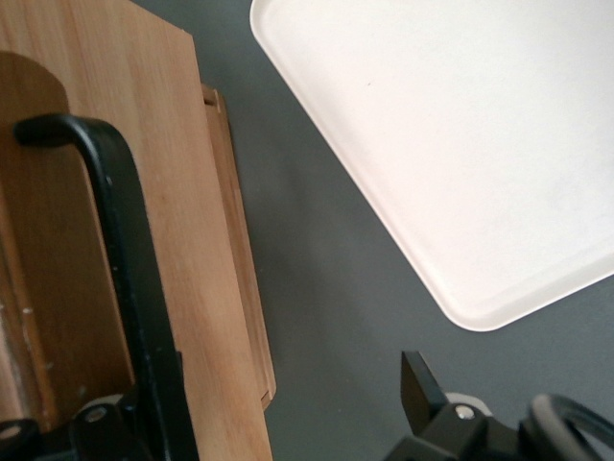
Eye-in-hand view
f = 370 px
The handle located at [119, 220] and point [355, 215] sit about eleven inches from each other.
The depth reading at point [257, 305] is sixteen inches.
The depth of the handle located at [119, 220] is four inches.
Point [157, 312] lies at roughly five inches from the camera.
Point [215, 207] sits nine inches from the camera.
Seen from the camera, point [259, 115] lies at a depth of fifteen inches.
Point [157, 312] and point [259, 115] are twelve inches apart.
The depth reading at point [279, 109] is fifteen inches.
